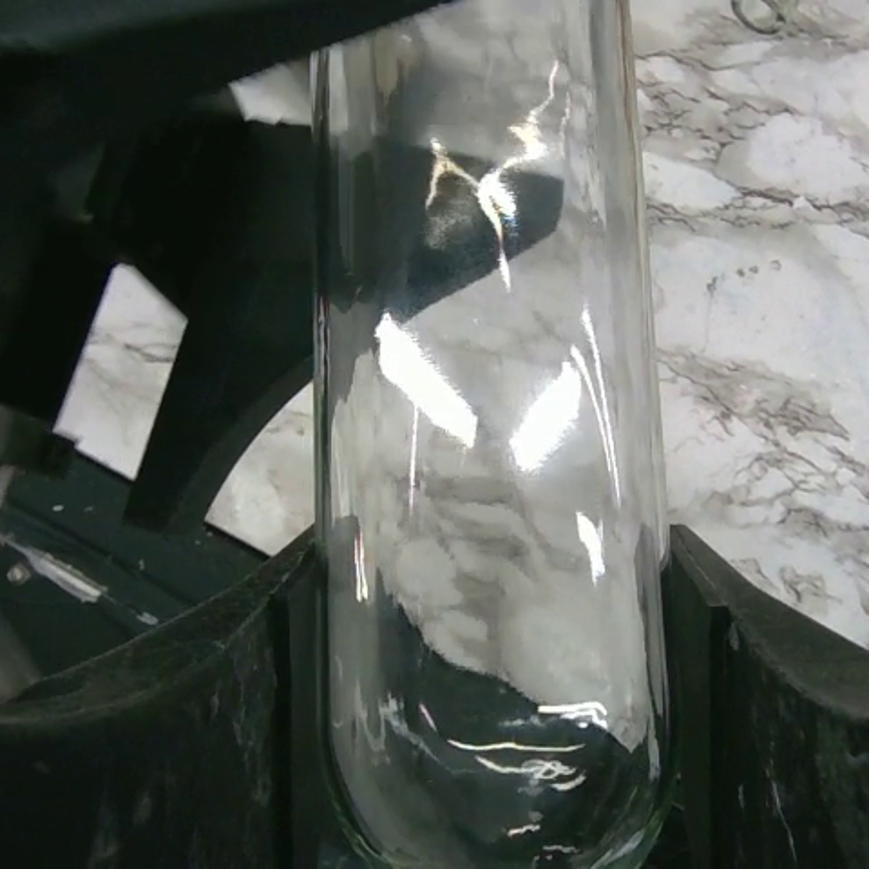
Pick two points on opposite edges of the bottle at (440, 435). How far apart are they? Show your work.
Physical span ~ 5.6 cm
Edges: (319, 439), (657, 430)
Span in the image = sqrt((657 - 319)**2 + (439 - 430)**2) = 338 px
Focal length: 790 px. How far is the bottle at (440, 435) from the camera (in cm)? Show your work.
Depth = focal length * physical span / span in the image = 790 * 5.6 / 338 = 13.1 cm
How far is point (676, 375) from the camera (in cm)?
43.2
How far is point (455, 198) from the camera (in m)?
0.128
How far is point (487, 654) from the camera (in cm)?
11.9
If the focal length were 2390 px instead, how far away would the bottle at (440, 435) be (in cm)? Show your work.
Depth = focal length * physical span / span in the image = 2390 * 5.6 / 338 = 39.6 cm
